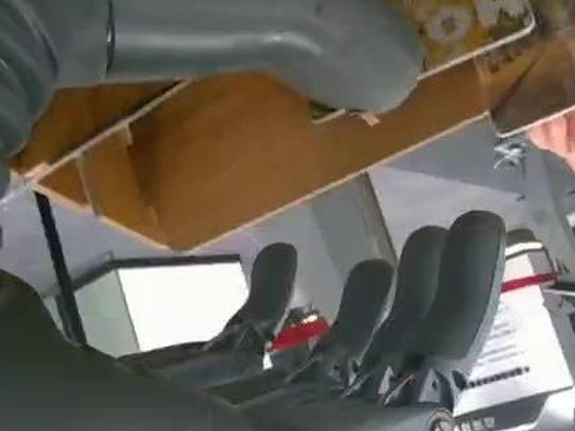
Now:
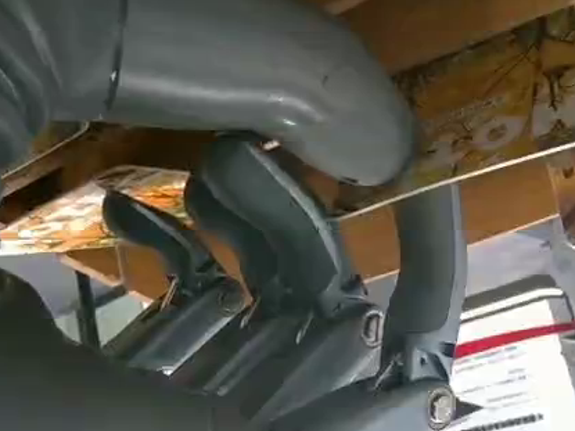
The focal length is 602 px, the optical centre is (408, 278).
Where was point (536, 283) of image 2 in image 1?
[516, 238]
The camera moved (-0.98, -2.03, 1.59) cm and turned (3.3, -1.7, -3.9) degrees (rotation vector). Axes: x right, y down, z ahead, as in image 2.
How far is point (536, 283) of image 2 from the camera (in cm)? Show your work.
Match in image 1: (516, 238)
Lens distortion: small
Corrected for the turn = (516, 238) rotated by (-3.3, 1.7, 3.9) degrees = (536, 281)
Shift in y = 281 - 283 = -2 px, too small to triangulate
Depth: about 468.1 cm
